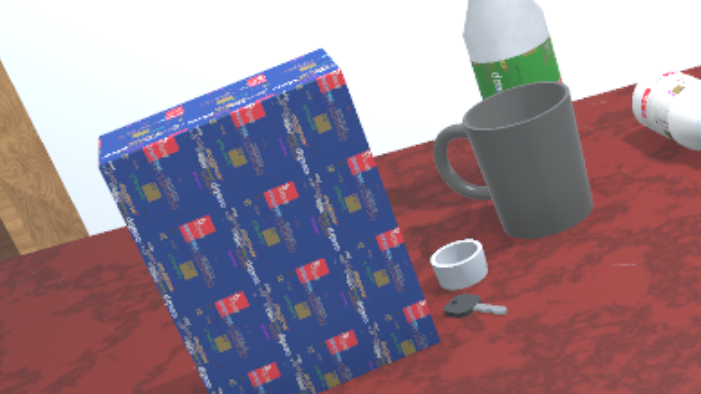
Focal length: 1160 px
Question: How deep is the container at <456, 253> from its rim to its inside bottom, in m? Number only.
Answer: 0.014

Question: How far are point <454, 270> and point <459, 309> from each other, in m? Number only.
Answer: 0.035

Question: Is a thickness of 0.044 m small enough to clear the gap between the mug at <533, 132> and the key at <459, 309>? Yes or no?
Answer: Yes.

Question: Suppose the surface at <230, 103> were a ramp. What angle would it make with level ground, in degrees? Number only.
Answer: 1

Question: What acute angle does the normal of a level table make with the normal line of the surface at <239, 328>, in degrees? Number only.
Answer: 90

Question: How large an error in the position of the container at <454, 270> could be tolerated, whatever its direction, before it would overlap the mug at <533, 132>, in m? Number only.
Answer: 0.034

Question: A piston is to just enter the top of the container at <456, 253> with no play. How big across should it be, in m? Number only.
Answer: 0.030

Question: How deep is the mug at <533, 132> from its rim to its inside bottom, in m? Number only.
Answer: 0.080

